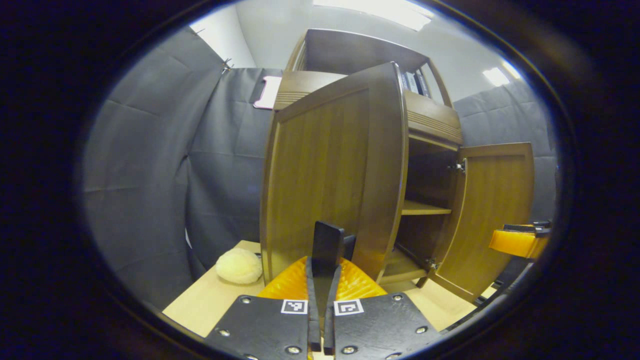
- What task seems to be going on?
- Opening or closing the cabinet doors
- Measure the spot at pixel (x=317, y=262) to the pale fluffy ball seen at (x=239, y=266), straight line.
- Roughly 50.5cm in a straight line.
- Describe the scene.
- A fisheye view shows a brown wooden cabinet on a light wooden surface, with dark curtains behind it. A black gripper with orange parts is in front of the cabinet, and a pale round fluffy object sits to the left. Part of another orange and black device is visible on the right.
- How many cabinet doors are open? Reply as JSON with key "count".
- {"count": 2}
